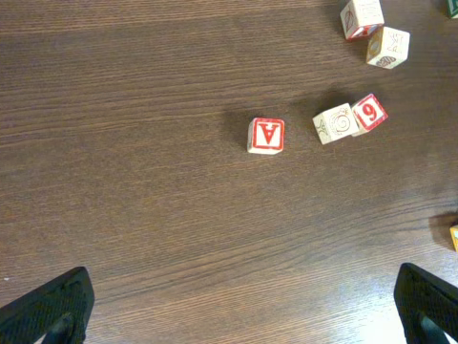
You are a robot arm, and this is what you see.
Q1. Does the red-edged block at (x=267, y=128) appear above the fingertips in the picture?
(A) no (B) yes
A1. B

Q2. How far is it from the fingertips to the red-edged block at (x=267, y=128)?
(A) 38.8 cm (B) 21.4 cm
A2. B

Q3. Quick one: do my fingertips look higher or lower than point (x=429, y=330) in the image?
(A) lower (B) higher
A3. B

